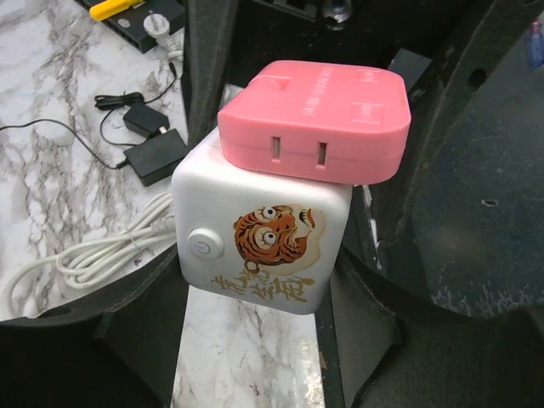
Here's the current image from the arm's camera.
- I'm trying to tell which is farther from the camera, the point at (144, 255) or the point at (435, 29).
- The point at (144, 255).
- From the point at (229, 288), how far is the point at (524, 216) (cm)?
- About 54.1cm.
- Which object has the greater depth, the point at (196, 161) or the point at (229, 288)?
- The point at (229, 288).
